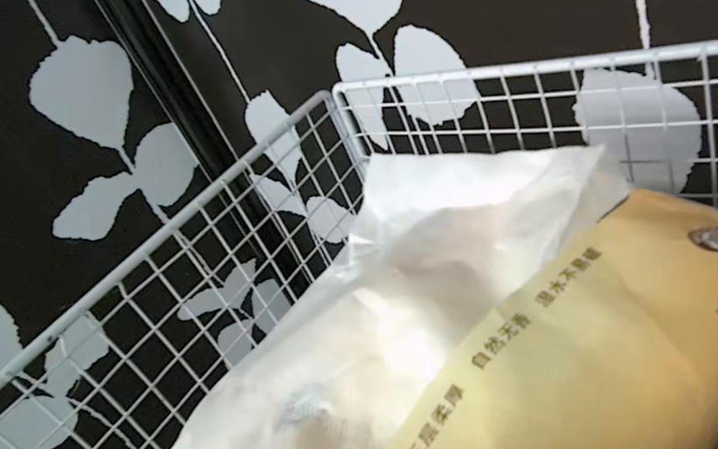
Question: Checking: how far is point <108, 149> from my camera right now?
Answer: 26.1in

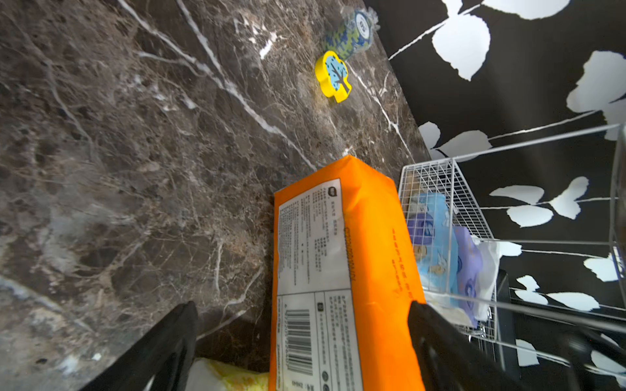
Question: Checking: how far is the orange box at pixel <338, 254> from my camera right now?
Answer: 5.7in

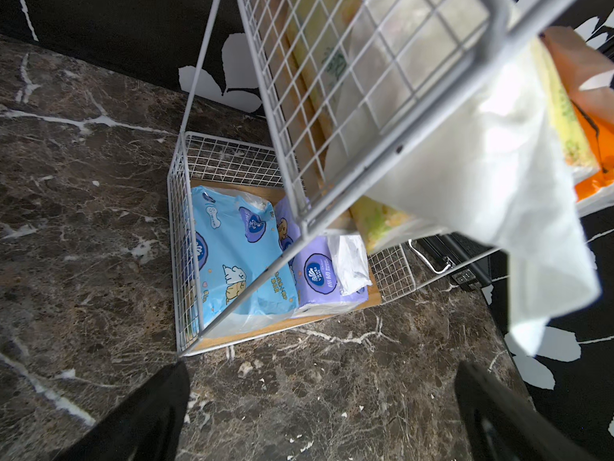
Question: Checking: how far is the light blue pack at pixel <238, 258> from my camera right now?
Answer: 10.9in

